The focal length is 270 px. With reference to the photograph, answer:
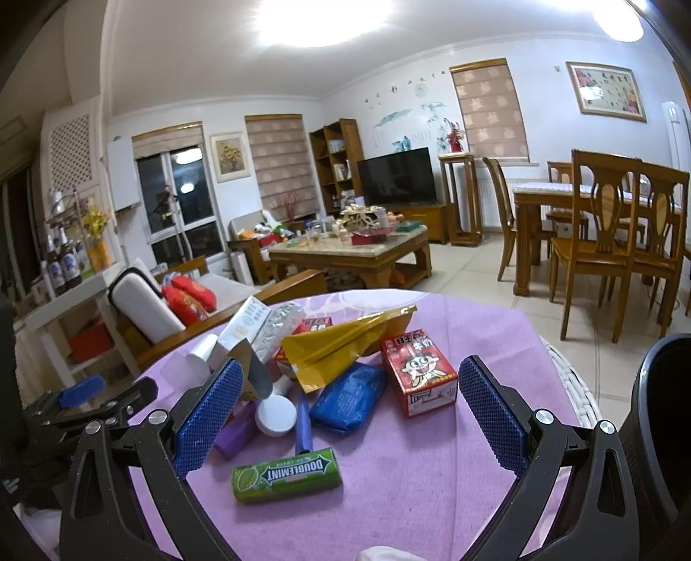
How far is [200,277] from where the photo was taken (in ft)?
8.206

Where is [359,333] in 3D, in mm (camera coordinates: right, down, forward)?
(11, 37, 234)

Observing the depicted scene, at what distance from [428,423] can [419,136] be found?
4105 millimetres

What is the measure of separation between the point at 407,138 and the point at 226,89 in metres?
2.867

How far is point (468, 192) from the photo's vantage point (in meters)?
2.912

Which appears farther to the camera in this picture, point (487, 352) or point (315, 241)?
point (315, 241)

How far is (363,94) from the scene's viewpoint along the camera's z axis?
360.6 centimetres

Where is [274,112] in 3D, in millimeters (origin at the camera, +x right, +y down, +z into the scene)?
(-1229, -3059, 3726)

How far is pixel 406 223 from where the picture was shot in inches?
87.59

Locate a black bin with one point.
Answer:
(665,423)

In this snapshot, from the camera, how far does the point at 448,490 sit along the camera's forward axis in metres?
0.124

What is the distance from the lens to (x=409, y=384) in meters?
0.190

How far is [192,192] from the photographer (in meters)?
3.172

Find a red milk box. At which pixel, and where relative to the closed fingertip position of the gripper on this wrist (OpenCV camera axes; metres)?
(419, 370), offset (0.056, 0.027, 0.073)

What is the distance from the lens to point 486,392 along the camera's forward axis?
3.12 inches

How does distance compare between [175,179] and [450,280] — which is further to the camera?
[175,179]

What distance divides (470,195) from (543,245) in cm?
108.5

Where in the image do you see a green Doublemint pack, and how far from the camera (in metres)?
(286,474), 0.143 metres

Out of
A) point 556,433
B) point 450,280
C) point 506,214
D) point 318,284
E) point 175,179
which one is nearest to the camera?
point 556,433

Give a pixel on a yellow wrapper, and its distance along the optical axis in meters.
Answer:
[340, 345], 0.227 meters

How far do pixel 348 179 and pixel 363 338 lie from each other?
4.429m

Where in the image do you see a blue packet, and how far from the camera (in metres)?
(350, 396), 0.208 metres
